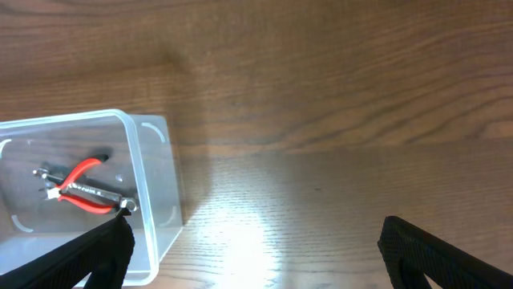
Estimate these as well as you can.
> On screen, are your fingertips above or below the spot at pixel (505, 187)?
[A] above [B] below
[B] below
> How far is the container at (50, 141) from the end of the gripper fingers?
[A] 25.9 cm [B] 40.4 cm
[B] 40.4 cm
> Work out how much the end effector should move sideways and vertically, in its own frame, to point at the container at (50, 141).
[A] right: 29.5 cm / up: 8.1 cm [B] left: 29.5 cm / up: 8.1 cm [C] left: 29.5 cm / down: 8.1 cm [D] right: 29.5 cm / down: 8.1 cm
[C] left: 29.5 cm / down: 8.1 cm
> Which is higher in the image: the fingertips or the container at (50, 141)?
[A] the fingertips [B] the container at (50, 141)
[B] the container at (50, 141)
